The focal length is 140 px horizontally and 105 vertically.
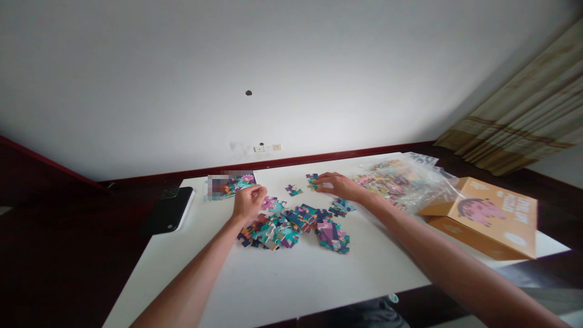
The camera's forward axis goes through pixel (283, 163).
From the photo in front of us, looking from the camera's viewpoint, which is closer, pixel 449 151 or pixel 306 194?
pixel 306 194

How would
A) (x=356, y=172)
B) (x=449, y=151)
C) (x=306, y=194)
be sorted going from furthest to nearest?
(x=449, y=151) → (x=356, y=172) → (x=306, y=194)

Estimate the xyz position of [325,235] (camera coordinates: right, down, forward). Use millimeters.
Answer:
(94, 216, 319)

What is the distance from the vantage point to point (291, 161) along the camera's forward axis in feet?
4.993

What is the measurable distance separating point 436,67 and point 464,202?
164.1cm

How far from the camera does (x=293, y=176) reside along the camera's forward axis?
51.9 centimetres

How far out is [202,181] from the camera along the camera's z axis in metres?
0.513

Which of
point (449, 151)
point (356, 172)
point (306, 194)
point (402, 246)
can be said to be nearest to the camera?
point (402, 246)

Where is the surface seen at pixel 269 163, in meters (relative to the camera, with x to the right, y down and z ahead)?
(-0.147, 0.005, 1.480)

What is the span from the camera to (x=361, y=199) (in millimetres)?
340

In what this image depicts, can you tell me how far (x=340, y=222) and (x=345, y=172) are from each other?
0.227m

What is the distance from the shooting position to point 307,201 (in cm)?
41.7

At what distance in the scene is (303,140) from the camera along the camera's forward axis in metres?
1.464

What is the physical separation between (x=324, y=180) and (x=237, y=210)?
0.265 meters

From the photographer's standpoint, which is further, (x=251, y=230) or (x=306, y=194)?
(x=306, y=194)

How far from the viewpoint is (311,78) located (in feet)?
3.833

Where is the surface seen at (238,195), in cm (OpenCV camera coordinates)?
(-11.7, 10.8, 36.3)

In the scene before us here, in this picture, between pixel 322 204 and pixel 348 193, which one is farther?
pixel 322 204

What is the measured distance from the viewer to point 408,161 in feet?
1.442

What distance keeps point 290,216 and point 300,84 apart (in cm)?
133.3

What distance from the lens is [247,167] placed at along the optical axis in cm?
147.4

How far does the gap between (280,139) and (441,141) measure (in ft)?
6.560

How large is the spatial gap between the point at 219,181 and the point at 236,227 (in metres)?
0.204
